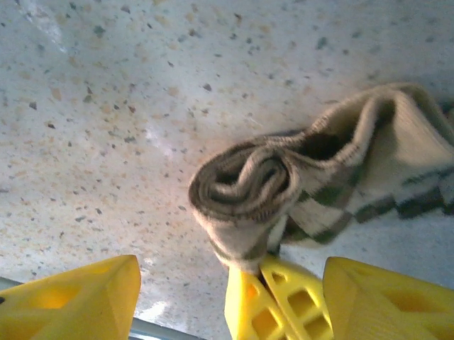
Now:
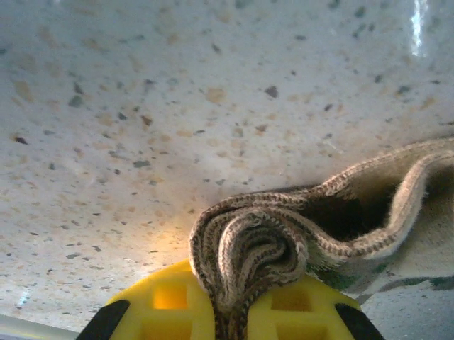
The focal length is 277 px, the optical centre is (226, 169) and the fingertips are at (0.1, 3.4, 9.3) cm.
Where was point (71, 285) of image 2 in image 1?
[77, 248]
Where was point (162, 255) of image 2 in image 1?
[147, 215]
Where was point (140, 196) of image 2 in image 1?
[129, 164]
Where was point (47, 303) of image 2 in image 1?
[57, 268]
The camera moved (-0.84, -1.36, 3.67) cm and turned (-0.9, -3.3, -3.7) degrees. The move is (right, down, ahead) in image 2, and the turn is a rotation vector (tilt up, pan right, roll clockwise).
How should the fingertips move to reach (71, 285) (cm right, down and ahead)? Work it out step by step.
In image 1: (77, 248)
Lens distortion: small
Without the rotation = (77, 248) rotated by (0.9, 3.3, 3.7) degrees = (93, 232)
Parallax in y = 232 - 285 = -53 px
Pixels from centre = 232 - 169 = 63 px
Depth = (focal length * move down - pixels from centre * move ahead) / parallax = (277 * (-1.36) - 63 * 3.67) / (-53) = (-376.72 - 231.21) / (-53) = -607.93 / (-53) = 11.5 cm
Right of the camera ≈ -6.6 cm
Down from the camera ≈ 4.9 cm
From the fingertips = (right, down, depth) - fingertips = (-6.6, 4.9, 11.5) - (0.1, 3.4, 9.3) = (-6.7, 1.5, 2.2) cm
Would closing now pinch that exact spot? no
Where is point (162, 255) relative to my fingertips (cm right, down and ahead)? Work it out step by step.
In image 1: (147, 215)
Lens distortion: small
Without the rotation = (147, 215) rotated by (0.9, 3.3, 3.7) degrees = (162, 205)
Parallax in y = 205 - 255 = -50 px
Pixels from centre = 205 - 169 = 36 px
Depth = (focal length * move down - pixels from centre * move ahead) / parallax = (277 * (-1.36) - 36 * 3.67) / (-50) = (-376.72 - 132.12) / (-50) = -508.84 / (-50) = 10.2 cm
Right of the camera = (x - centre x) * depth / focal length = (162 - 226) * 10.2 / 277 = -2.4 cm
Down from the camera = (y - centre y) * depth / focal length = (255 - 169) * 10.2 / 277 = 3.2 cm
From the fingertips = (right, down, depth) - fingertips = (-2.4, 3.2, 10.2) - (0.1, 3.4, 9.3) = (-2.5, -0.2, 0.9) cm
Would closing now pinch that exact spot? maybe
